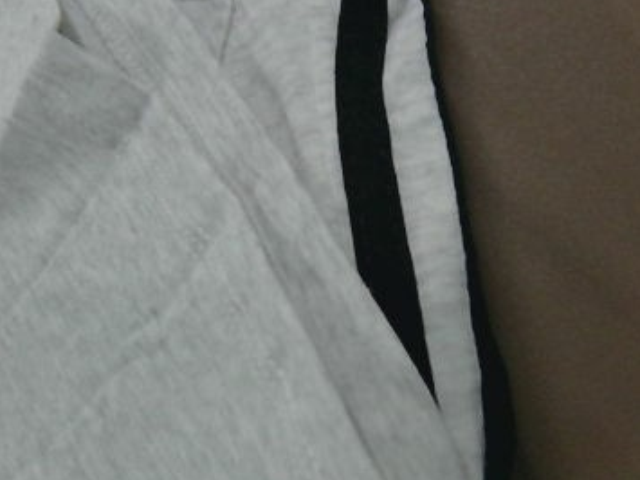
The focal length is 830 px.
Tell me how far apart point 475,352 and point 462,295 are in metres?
0.014

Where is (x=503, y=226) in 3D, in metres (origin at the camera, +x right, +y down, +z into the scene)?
(0.045, -0.003, 0.205)

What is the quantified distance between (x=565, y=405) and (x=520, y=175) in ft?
0.185

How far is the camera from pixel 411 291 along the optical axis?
0.673ft

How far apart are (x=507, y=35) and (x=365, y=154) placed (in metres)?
0.046

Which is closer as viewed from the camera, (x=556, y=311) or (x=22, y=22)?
(x=556, y=311)

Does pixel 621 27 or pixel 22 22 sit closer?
pixel 621 27

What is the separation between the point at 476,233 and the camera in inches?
8.12

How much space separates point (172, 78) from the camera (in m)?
0.226

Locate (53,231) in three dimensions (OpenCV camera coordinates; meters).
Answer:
(-0.071, -0.002, 0.222)

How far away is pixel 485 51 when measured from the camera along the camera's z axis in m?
0.213

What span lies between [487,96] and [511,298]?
5.1 cm

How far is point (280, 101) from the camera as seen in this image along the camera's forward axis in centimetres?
21.8

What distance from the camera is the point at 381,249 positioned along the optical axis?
20.7cm

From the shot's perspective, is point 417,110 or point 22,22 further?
point 22,22

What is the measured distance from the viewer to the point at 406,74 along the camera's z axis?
8.48 inches

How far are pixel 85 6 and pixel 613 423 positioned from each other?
17.7 cm

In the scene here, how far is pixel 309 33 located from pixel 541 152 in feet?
0.220

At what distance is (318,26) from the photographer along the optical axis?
220 millimetres

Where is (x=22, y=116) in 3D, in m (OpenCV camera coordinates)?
(-0.082, -0.034, 0.233)

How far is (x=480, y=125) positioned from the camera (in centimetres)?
21.0
